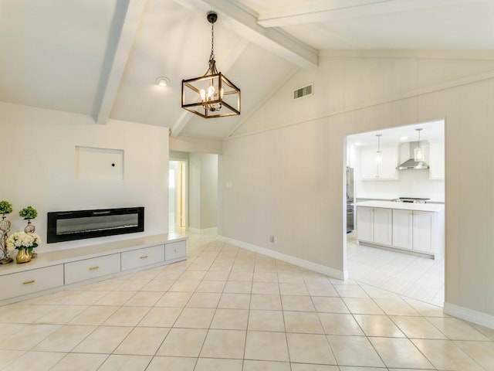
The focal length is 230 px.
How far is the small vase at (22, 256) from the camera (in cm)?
298.0
